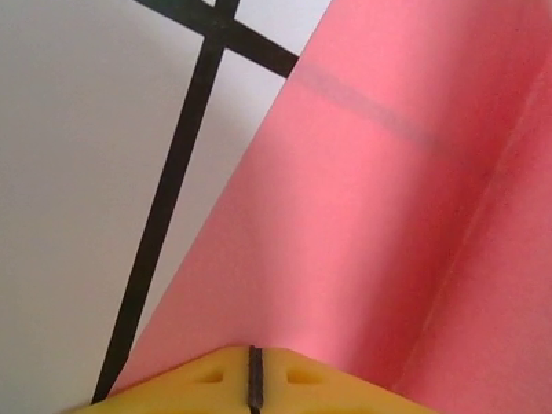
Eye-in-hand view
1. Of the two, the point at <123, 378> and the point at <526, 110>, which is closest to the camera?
the point at <123, 378>
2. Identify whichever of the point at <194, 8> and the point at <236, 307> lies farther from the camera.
the point at <236, 307>
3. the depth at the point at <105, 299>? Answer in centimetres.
6.9 cm
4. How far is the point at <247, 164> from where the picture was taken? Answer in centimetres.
8.2 cm
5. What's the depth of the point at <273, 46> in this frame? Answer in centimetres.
7.8 cm
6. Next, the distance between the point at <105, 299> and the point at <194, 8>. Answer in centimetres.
3.8 cm
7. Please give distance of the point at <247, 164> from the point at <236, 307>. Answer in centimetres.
2.4 cm
